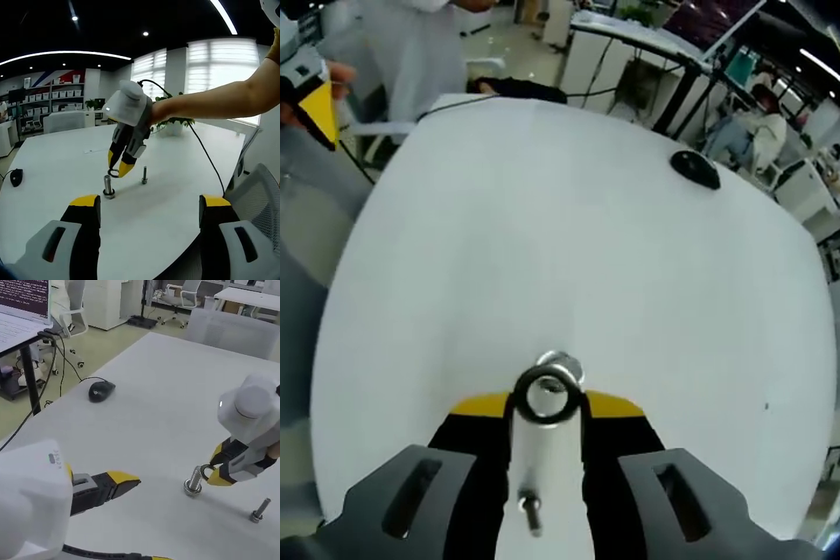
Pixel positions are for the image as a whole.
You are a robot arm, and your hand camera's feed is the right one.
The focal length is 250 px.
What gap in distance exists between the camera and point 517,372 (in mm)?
197

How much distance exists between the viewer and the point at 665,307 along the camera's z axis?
25.2cm

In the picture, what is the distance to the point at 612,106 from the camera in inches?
66.40

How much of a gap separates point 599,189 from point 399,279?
9.81 inches

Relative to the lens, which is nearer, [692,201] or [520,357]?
[520,357]

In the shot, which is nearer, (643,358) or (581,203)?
(643,358)

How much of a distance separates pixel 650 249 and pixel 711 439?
0.807 feet

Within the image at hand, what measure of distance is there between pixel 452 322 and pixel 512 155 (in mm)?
219

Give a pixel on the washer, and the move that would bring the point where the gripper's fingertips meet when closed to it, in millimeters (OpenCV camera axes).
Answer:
(542, 396), offset (-8, 35, 70)

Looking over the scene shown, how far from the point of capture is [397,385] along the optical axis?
0.166 meters

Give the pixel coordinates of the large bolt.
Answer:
(561, 361)

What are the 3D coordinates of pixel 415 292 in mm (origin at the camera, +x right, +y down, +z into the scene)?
(-134, 11, 200)

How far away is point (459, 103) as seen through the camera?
12.24 inches

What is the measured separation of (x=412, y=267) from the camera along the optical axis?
0.682 ft

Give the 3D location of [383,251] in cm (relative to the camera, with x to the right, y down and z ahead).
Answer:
(-18.1, -3.1, 20.6)

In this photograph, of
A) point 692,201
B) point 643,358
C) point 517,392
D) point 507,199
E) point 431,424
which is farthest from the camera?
point 692,201

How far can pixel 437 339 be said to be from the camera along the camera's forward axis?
191mm

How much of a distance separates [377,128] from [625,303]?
28.31 inches

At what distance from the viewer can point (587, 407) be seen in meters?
0.088
